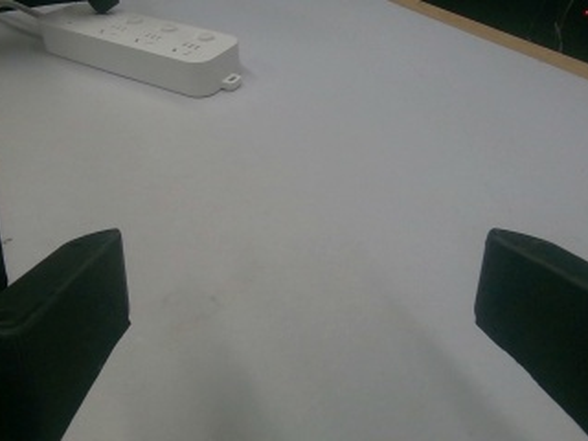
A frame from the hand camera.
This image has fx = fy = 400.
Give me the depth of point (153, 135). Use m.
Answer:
0.286 m
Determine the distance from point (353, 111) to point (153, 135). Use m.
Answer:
0.162 m
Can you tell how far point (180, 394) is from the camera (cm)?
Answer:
15.7 cm
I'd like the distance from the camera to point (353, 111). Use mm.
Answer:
335 mm
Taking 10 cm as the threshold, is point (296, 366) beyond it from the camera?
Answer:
yes
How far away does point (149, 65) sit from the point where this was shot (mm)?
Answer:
328 mm
